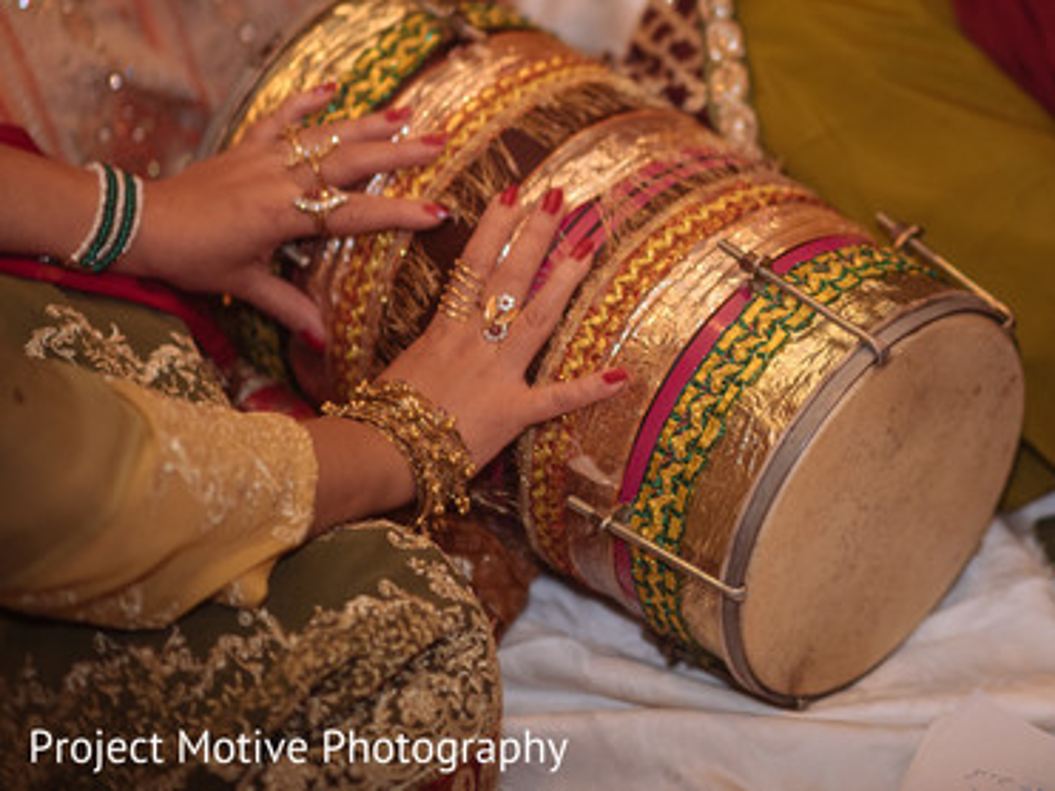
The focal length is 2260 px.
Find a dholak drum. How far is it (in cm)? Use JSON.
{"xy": [712, 328], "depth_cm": 101.0}
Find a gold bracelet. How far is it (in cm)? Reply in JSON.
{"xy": [416, 445], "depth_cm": 99.5}
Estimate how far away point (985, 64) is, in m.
1.23
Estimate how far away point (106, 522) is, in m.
0.84
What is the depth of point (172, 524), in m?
0.86
